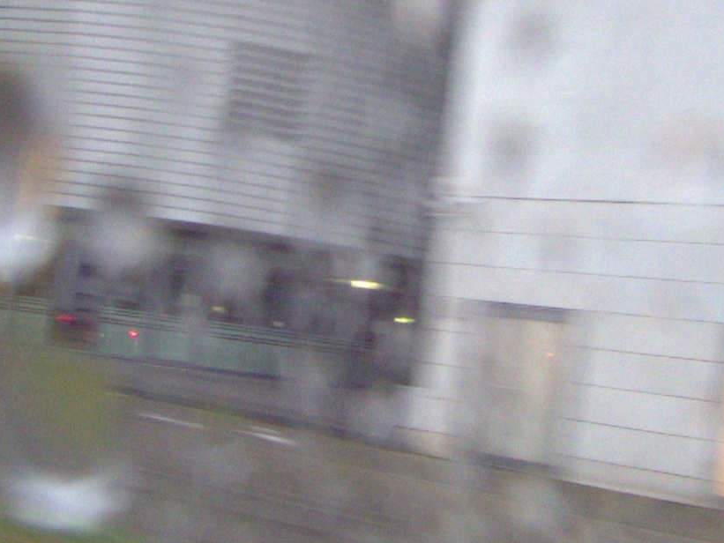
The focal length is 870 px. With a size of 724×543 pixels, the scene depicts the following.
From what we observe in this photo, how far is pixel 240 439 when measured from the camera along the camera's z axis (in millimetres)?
11431

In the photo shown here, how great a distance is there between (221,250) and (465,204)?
10775mm

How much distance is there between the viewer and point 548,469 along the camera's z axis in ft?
37.2

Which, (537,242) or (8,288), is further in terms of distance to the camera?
(8,288)

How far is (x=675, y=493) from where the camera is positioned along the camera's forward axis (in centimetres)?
1060

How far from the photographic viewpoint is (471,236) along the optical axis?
1230cm

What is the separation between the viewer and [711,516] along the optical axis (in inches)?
391

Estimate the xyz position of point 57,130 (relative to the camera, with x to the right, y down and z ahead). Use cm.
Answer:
(-701, -308, 2032)

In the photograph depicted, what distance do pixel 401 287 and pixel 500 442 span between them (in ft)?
37.8

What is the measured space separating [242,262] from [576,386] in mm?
11872

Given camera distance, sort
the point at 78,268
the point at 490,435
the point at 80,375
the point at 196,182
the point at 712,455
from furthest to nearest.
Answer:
the point at 78,268 > the point at 196,182 > the point at 80,375 > the point at 490,435 > the point at 712,455

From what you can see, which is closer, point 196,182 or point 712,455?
point 712,455

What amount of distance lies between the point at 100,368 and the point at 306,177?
627 cm

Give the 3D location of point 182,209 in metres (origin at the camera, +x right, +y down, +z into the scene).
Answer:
(-4.09, -1.33, 19.95)

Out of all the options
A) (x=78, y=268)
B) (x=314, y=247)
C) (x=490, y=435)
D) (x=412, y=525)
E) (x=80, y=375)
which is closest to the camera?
(x=412, y=525)

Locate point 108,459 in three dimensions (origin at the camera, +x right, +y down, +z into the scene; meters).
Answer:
(-2.61, 1.86, 8.74)

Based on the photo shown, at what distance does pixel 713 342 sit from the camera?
10.7 metres

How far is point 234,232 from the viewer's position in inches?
804

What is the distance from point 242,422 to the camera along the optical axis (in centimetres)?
1312

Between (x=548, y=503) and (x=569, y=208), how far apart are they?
13.2 feet

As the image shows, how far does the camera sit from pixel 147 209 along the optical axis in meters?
20.0

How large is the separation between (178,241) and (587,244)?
12.6m
